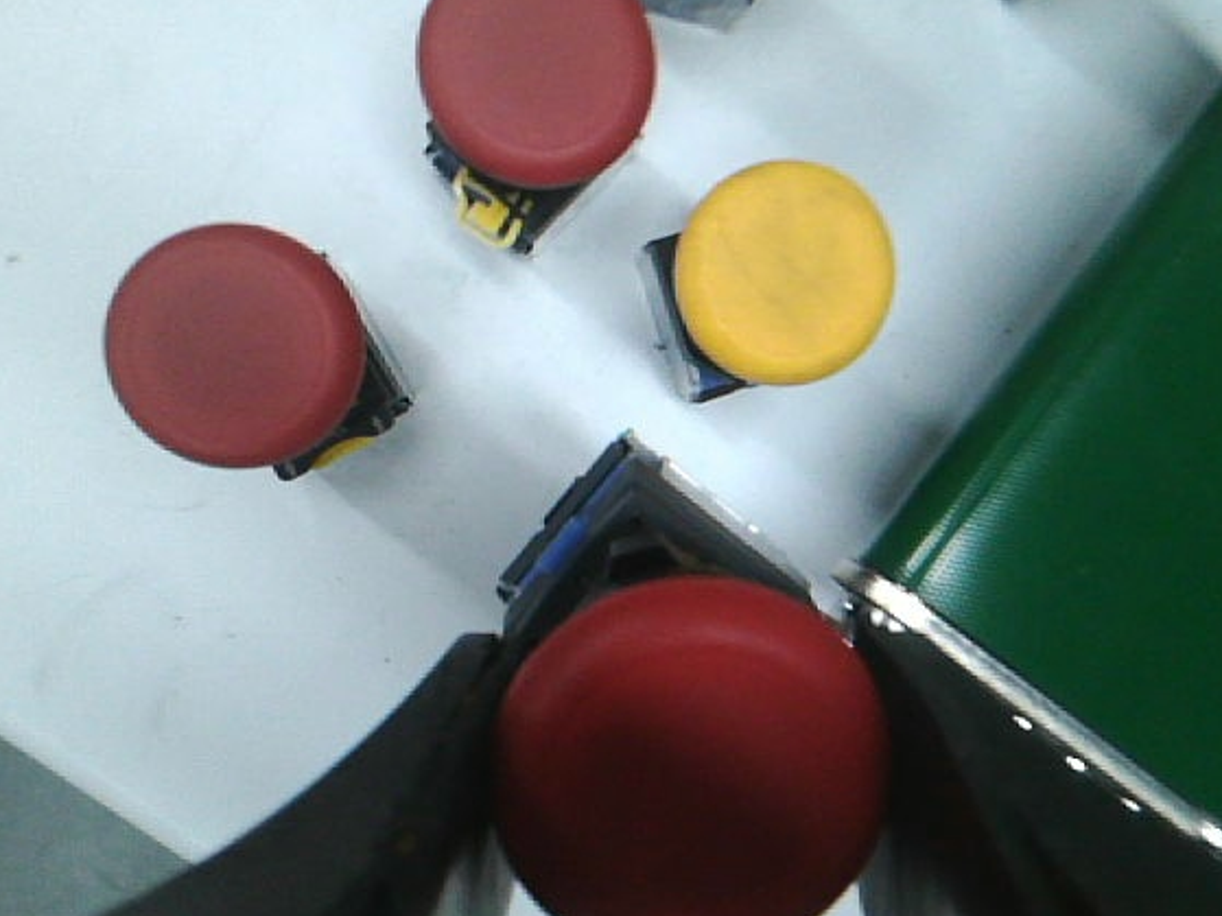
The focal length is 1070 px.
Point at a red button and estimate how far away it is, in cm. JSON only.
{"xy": [534, 68], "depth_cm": 17.3}
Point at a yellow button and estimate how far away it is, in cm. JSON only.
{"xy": [785, 256], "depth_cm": 18.3}
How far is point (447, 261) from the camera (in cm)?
24.5
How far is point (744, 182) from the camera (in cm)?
18.2
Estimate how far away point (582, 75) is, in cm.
17.4
